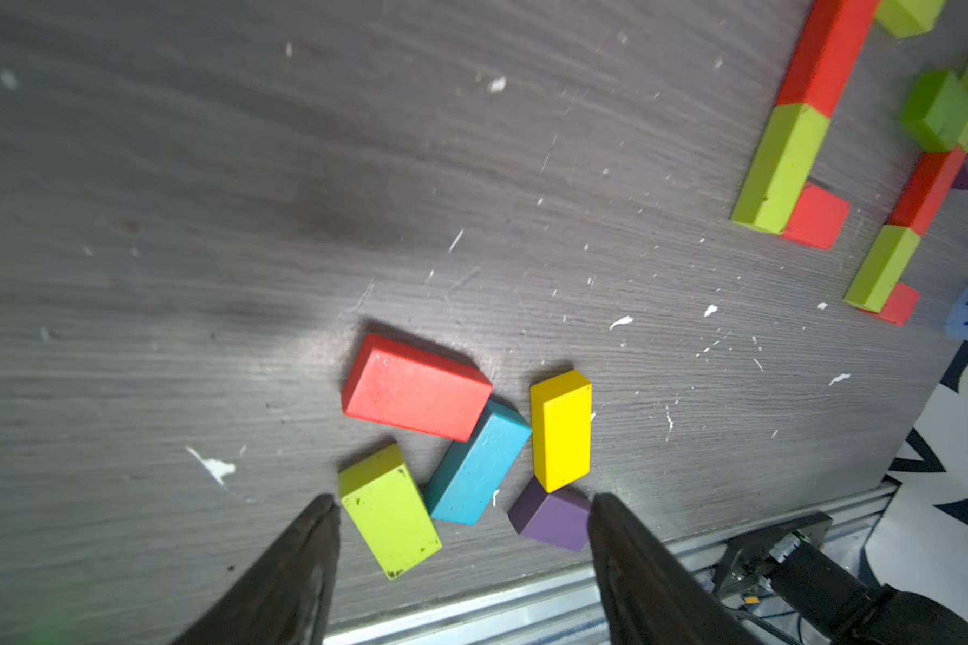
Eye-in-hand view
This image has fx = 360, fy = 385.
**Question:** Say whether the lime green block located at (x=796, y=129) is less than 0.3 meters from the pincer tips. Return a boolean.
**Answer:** True

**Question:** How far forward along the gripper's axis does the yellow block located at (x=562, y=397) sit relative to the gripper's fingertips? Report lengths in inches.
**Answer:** 3.3 inches.

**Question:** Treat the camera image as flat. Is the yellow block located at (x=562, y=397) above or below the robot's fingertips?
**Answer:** Above.

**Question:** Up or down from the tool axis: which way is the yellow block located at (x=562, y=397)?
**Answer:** Down.

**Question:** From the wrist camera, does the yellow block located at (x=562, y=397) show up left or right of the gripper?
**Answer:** Right.

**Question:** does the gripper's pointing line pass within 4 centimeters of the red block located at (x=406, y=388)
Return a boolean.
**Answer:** True

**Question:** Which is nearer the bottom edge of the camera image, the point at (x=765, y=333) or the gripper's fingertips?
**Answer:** The gripper's fingertips.

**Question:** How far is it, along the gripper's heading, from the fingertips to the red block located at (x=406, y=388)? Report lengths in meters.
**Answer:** 0.058 meters.

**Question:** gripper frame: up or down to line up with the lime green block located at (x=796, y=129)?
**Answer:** Up.

